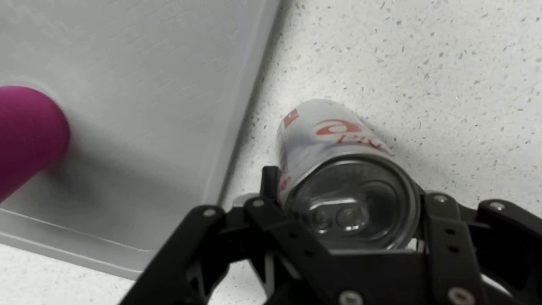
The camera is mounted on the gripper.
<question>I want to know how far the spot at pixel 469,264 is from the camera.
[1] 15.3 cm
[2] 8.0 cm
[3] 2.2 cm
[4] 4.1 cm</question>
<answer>2</answer>
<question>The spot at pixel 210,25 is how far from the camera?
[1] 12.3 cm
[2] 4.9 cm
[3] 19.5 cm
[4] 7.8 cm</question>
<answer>3</answer>
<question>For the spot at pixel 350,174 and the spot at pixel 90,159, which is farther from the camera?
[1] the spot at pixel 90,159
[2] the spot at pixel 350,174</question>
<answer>1</answer>
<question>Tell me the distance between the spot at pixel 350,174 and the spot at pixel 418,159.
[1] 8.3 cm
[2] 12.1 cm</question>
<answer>2</answer>
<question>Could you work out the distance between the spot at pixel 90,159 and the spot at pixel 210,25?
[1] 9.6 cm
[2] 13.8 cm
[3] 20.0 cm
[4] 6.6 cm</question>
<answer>2</answer>
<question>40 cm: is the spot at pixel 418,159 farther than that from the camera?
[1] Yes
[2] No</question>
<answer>2</answer>
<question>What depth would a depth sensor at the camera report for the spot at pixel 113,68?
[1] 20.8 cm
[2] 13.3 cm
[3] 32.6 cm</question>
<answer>1</answer>
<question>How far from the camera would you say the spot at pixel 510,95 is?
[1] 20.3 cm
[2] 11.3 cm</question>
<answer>1</answer>
